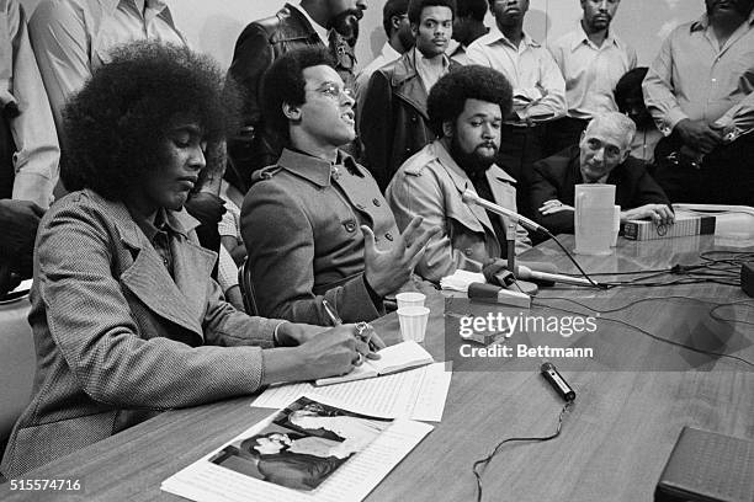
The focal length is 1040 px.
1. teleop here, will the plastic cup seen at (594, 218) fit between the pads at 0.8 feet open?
yep
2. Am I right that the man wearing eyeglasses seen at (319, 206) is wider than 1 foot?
yep
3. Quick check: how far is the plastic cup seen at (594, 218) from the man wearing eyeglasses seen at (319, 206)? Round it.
3 feet
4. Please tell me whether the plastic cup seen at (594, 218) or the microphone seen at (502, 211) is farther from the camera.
the plastic cup
